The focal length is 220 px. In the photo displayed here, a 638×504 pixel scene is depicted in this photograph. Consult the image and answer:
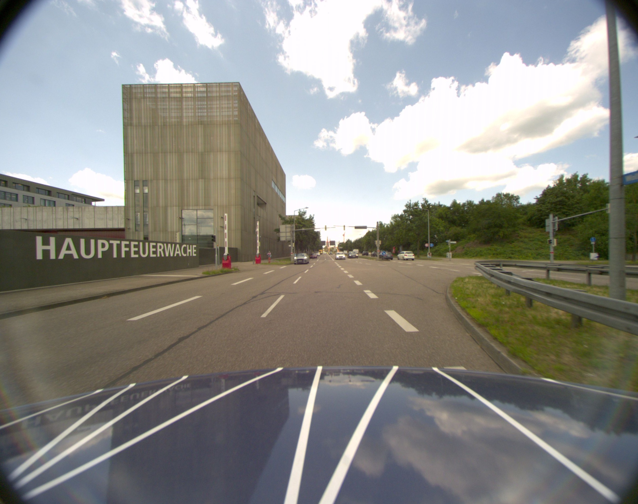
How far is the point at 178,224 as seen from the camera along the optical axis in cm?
3394

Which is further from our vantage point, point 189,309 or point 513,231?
point 513,231

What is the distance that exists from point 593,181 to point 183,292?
6985 cm

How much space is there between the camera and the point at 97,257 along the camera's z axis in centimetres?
1238

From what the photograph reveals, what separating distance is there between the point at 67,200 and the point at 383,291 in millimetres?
118424

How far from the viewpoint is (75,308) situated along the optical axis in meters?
7.46

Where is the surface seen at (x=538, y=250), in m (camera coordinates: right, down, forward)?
(37.39, -0.69, 38.31)

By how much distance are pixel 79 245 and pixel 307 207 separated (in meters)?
34.5

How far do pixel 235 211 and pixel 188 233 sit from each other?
8.97 meters

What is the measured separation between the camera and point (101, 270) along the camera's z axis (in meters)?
12.6

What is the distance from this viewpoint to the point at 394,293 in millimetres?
8711

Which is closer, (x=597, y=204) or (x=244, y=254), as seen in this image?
(x=244, y=254)

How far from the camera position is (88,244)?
11.9 m

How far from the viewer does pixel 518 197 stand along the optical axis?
204 ft

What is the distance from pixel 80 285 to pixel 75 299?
4.63 m

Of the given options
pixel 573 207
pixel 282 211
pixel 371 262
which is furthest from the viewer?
pixel 282 211

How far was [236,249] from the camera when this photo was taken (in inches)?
1309

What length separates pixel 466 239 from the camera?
5178 centimetres

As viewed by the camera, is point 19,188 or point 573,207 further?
point 19,188

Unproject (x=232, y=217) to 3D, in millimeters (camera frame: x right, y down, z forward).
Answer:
(-13231, -5619, 33730)

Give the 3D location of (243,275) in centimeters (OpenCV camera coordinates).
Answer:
(-585, 160, 1705)

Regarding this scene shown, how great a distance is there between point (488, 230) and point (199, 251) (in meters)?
49.6

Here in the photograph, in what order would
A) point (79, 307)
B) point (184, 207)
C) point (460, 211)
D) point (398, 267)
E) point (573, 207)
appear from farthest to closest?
point (460, 211), point (573, 207), point (184, 207), point (398, 267), point (79, 307)
